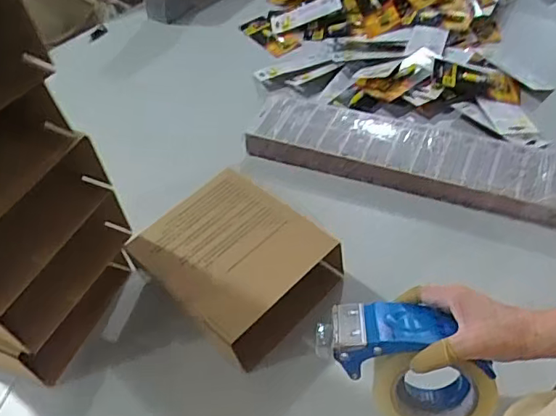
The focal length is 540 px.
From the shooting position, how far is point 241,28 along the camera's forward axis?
3.916ft

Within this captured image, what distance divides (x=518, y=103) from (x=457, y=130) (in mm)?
142

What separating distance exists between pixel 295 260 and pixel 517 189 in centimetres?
33.9

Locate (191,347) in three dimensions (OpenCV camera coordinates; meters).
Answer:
(-0.112, 0.180, 0.692)

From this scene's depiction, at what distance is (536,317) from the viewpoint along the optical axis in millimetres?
492

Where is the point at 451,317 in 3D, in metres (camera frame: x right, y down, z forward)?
(0.173, 0.109, 0.536)

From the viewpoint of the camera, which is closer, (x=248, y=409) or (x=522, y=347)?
(x=522, y=347)

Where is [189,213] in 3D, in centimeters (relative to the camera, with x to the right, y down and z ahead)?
(-11.8, 0.7, 71.4)

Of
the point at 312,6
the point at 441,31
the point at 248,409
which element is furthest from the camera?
the point at 312,6

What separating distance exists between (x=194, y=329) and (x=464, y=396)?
1.106 ft

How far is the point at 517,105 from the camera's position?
0.902 m

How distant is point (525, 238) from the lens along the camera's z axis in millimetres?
759

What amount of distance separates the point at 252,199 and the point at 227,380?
234 mm

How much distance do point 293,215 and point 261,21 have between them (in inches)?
24.86

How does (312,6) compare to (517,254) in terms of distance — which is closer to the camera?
(517,254)

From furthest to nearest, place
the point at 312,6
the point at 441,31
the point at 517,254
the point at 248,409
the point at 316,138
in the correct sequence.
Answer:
1. the point at 312,6
2. the point at 441,31
3. the point at 316,138
4. the point at 517,254
5. the point at 248,409

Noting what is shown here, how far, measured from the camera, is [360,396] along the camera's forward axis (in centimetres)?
63.4

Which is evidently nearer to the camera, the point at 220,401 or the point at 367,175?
the point at 220,401

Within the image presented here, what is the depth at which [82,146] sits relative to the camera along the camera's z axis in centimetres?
58.8

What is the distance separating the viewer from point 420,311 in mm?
538

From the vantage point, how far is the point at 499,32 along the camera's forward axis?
101.2cm

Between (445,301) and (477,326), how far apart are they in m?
0.041

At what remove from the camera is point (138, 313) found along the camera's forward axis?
0.743 m
